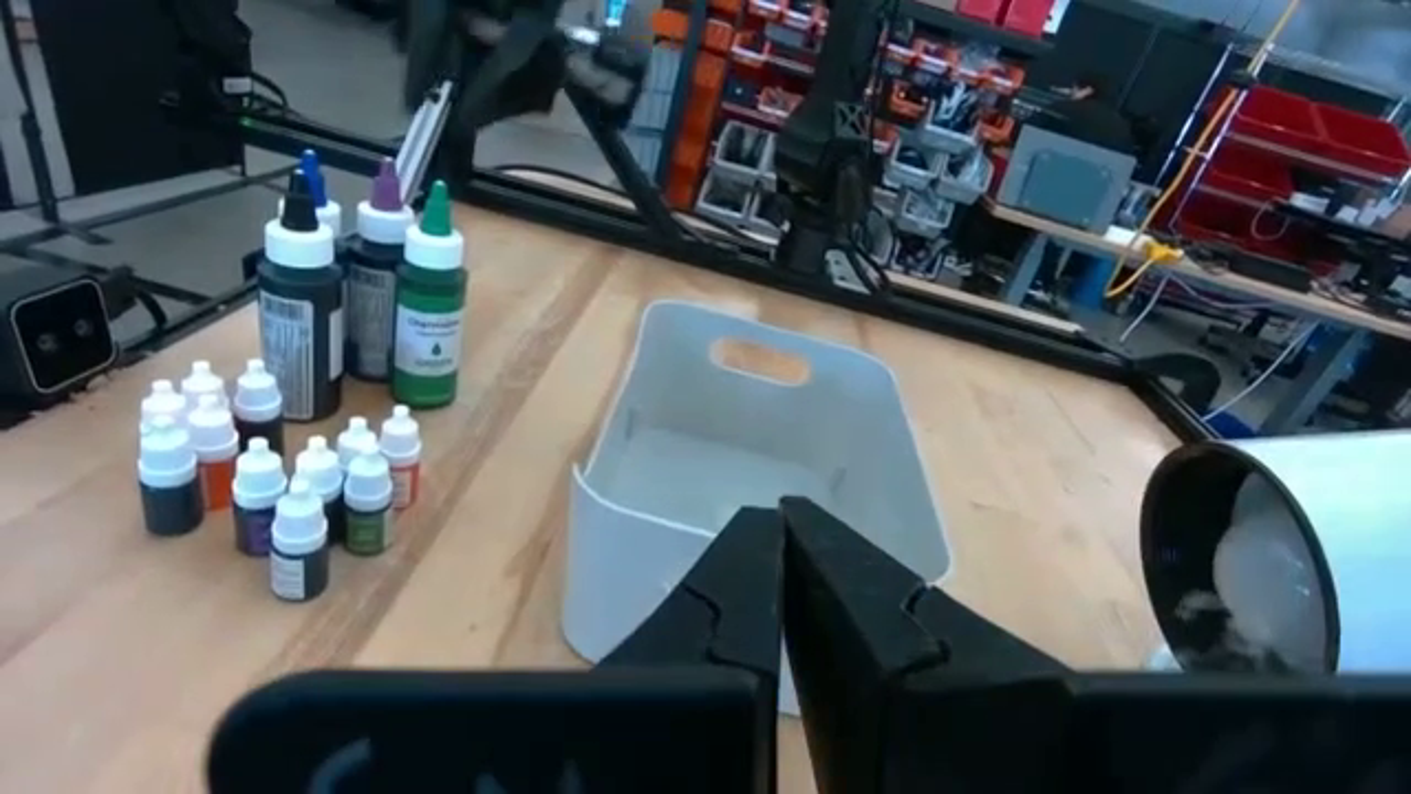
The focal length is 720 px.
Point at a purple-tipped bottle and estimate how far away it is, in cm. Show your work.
Pixel: (384, 217)
Edges: (357, 378), (391, 161)
Apparent span = √((391 − 357)² + (378 − 161)²) = 220 px
Real span ≈ 11.9 cm
Distance from the camera = focal length × real span / apparent span = 720 × 11.9 / 220 = 38.9 cm
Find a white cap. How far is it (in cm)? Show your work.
Pixel: (256, 387)
Edges: (257, 360), (257, 420)
Apparent span = 420 − 360 = 60 px
Real span ≈ 2.6 cm
Distance from the camera = focal length × real span / apparent span = 720 × 2.6 / 60 = 31.2 cm
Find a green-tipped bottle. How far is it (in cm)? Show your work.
Pixel: (433, 265)
Edges: (425, 409), (436, 182)
Apparent span = √((436 − 425)² + (409 − 182)²) = 227 px
Real span ≈ 11.9 cm
Distance from the camera = focal length × real span / apparent span = 720 × 11.9 / 227 = 37.7 cm
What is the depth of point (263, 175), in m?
2.97
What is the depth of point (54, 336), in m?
0.31
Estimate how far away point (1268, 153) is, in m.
3.58
